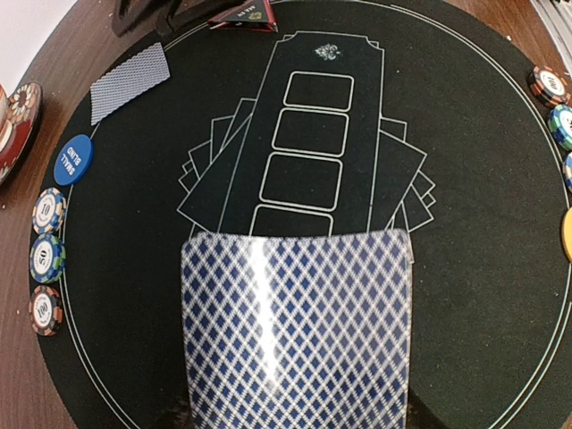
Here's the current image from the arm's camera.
Input: Distance the end effector must still advance to come level with the triangular red-edged marker at (253, 15)? (in cm)
Output: About 21.6 centimetres.
Input: how much do we shift the wrist sideways to center the fingers on the triangular red-edged marker at (253, 15)
(in cm)
Output: About 4.0 centimetres to the left.
Input: For alignment with the blue disc at (74, 158), would you move the gripper left or right?
Output: Left, I think.
Input: How much more forward travel do the fingers need to be level with the blue disc at (74, 158)? (in cm)
Output: Around 14.8 centimetres forward.
